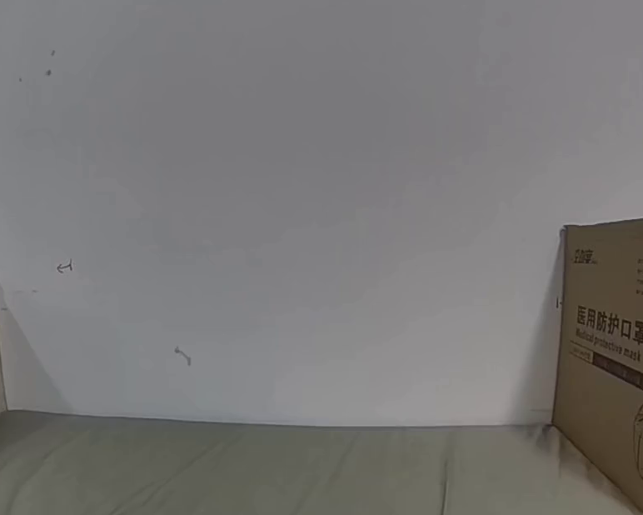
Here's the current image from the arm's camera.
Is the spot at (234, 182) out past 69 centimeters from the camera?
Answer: Yep
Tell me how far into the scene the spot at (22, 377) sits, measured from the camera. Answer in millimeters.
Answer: 1144 millimeters
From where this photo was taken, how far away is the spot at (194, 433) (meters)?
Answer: 1.01 meters
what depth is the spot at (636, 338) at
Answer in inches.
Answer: 28 inches
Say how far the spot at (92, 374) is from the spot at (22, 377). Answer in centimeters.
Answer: 25 centimeters
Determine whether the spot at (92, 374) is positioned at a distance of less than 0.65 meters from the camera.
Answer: Nope
